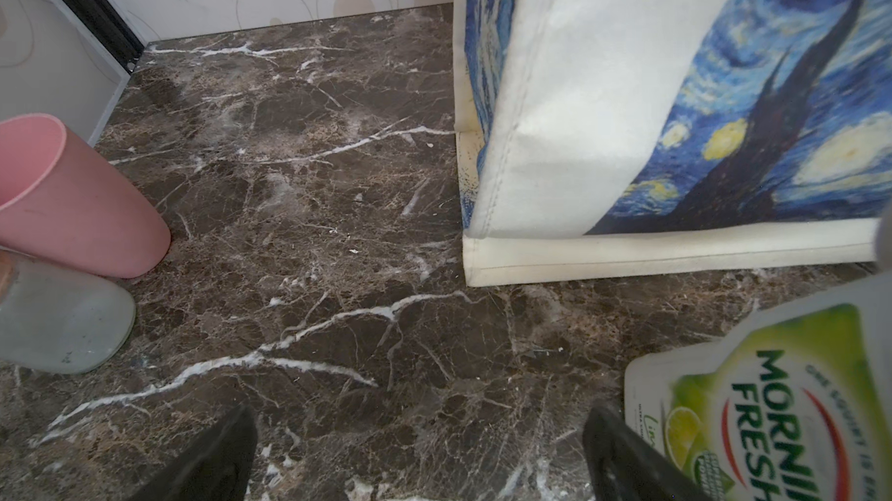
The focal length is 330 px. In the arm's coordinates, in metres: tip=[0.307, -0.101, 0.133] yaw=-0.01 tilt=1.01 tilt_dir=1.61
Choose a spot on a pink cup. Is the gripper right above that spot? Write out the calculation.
Pink cup: pixel (43, 198)
Going straight down, the gripper lands at: (433, 436)
Offset right in the picture ≈ -0.218 m
Offset up in the picture ≈ 0.110 m
Picture right, in the arm's axes = (cos(yaw), sin(yaw)) = (cos(-0.01), sin(-0.01)) = (1.000, -0.010)
Picture up, in the arm's axes = (-sin(yaw), cos(yaw)) = (0.010, 1.000)
Move = offset right × picture right + offset up × picture up = -0.218 × (1.000, -0.010) + 0.110 × (0.010, 1.000) = (-0.217, 0.112) m
New position = tip + move = (0.307, -0.101) + (-0.217, 0.112) = (0.090, 0.011) m
Length of the move = √((-0.217)² + 0.112²) = 0.244 m
Lined up (within 0.02 m)? 0.244 ≥ 0.02, so no
